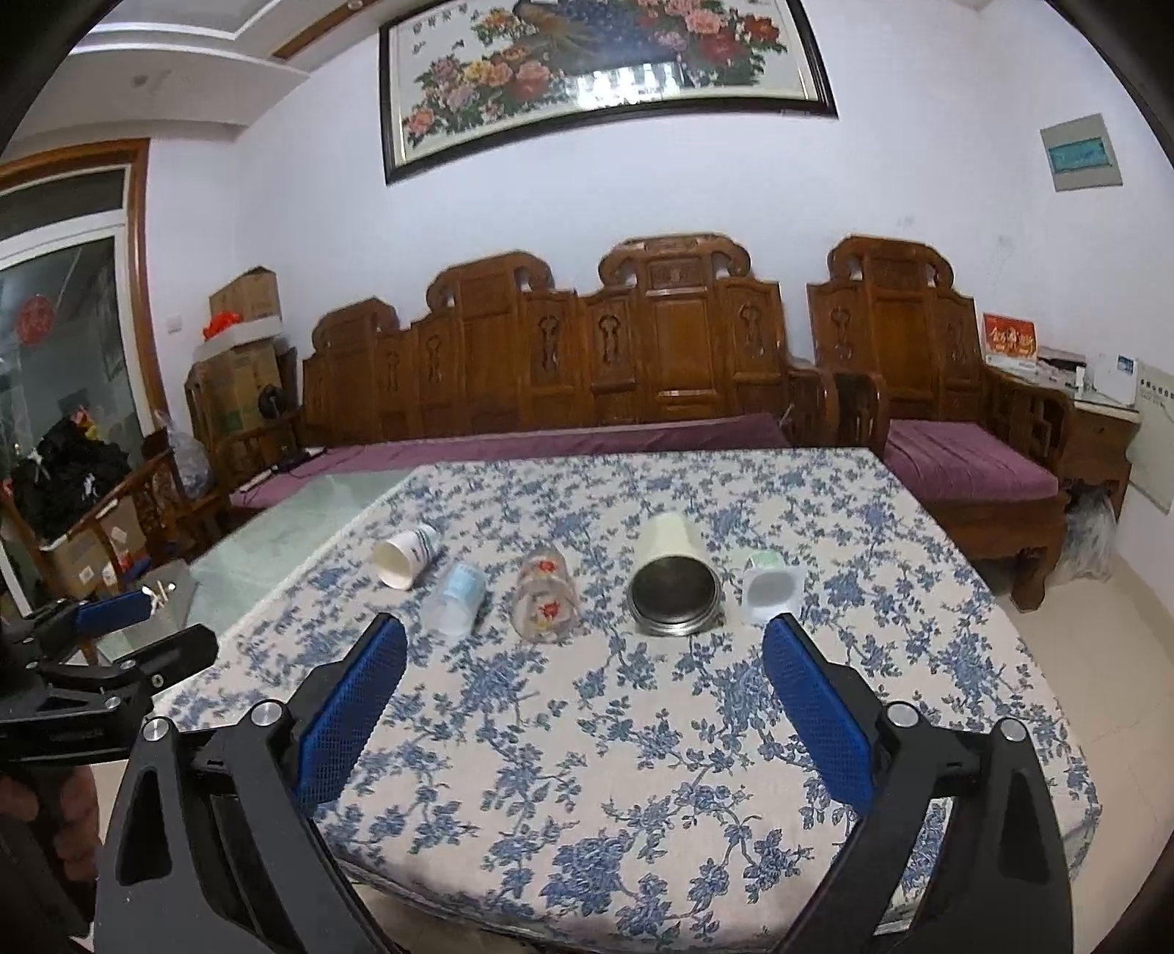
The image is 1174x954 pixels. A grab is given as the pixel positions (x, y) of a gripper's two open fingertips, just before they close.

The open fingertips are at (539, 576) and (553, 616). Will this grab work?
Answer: No

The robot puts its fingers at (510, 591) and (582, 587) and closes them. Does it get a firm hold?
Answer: Yes

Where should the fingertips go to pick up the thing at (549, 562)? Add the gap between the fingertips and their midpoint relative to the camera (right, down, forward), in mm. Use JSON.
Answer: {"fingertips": [[510, 591], [579, 581]], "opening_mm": 75, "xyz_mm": [-43, 99, 479]}

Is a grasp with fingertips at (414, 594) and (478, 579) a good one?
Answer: No

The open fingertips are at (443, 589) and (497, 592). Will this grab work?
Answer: Yes

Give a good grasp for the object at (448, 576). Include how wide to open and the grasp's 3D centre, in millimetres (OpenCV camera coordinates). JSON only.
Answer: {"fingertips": [[426, 611], [495, 594]], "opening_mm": 80, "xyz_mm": [-136, 119, 474]}

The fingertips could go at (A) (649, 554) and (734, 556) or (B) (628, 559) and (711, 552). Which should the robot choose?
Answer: B

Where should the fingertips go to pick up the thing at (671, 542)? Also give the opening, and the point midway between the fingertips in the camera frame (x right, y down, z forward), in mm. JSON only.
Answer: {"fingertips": [[627, 556], [713, 555]], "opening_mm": 90, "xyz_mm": [89, 63, 459]}

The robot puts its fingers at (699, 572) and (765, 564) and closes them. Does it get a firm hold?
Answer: No

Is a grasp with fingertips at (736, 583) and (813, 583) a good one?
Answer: Yes

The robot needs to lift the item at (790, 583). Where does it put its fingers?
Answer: [[735, 578], [812, 584]]

